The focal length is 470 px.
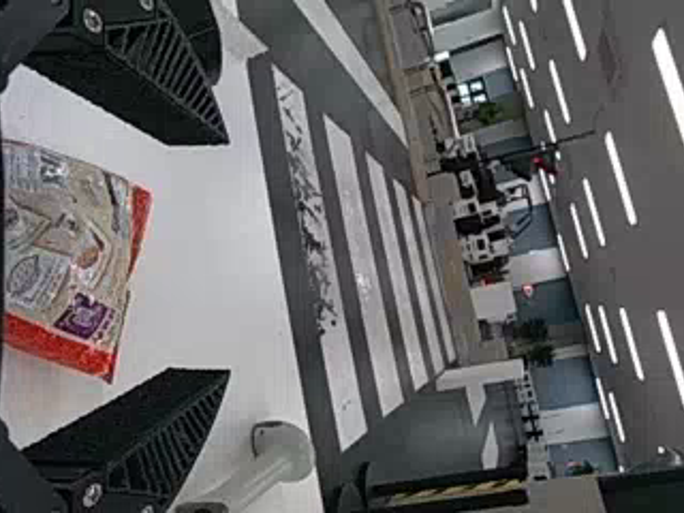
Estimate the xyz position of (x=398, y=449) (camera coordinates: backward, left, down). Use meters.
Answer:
(-3.259, -0.406, 1.371)

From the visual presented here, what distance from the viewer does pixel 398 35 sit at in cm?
752.5

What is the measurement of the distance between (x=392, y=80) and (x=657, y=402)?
634.1 centimetres

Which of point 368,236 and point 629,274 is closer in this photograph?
point 368,236

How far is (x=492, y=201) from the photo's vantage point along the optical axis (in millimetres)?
9841

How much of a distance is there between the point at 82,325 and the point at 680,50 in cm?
442.5

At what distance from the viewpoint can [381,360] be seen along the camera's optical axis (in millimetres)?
3362

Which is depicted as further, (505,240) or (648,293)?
(505,240)

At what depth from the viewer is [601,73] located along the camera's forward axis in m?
5.489

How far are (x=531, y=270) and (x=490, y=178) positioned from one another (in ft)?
16.482

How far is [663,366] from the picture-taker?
5.843 metres

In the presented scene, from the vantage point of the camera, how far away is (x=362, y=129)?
14.816ft

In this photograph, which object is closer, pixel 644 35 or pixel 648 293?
pixel 644 35

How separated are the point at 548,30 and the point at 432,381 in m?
6.716

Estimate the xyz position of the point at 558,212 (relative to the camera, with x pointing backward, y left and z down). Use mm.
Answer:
(-12163, -5959, -1204)

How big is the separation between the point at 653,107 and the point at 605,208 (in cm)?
307.8

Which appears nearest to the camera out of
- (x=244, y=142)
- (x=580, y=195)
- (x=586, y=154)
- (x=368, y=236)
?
(x=244, y=142)

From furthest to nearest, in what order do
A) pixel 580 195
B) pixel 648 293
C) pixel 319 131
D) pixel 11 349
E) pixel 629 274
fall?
pixel 580 195, pixel 629 274, pixel 648 293, pixel 319 131, pixel 11 349

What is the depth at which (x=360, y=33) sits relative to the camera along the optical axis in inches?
215.24

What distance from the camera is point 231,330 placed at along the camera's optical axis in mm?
576

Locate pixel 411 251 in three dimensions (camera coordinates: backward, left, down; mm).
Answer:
(-5208, -796, -60)

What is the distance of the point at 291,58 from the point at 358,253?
4.676 feet

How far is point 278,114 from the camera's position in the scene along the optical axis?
2758mm
